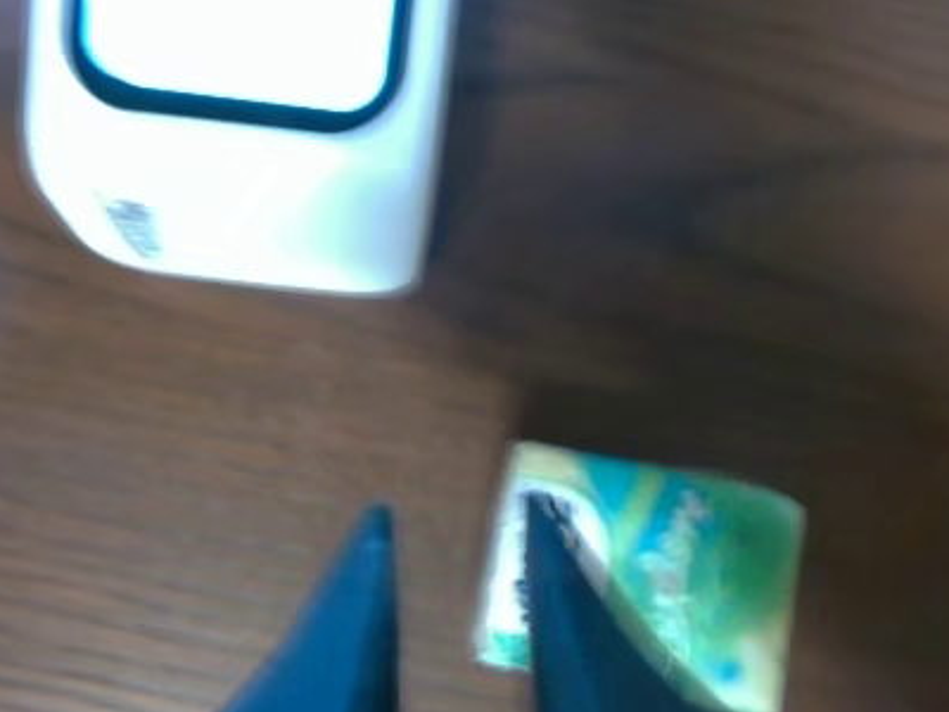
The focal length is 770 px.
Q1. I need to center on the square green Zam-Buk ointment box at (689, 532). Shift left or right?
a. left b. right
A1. b.

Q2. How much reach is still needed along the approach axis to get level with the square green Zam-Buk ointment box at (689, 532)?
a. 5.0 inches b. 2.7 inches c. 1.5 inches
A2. b.

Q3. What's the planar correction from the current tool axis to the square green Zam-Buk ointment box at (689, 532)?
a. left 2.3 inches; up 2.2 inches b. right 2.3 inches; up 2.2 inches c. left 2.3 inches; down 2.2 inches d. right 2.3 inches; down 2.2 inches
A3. d.

